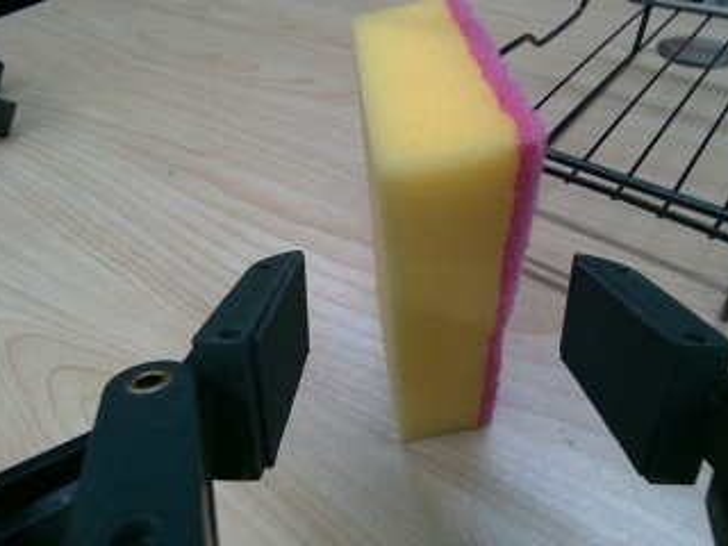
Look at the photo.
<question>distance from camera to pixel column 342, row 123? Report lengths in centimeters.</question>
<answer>29.3 cm</answer>
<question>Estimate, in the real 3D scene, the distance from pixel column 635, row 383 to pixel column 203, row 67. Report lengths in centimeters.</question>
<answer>36.9 cm</answer>
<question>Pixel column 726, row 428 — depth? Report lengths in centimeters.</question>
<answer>6.4 cm</answer>
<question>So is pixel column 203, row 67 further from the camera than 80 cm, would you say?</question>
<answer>No</answer>
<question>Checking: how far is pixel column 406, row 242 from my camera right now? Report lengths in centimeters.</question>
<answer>9.3 cm</answer>
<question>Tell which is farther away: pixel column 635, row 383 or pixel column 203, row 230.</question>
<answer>Pixel column 203, row 230</answer>
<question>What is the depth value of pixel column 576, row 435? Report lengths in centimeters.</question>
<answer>15.5 cm</answer>
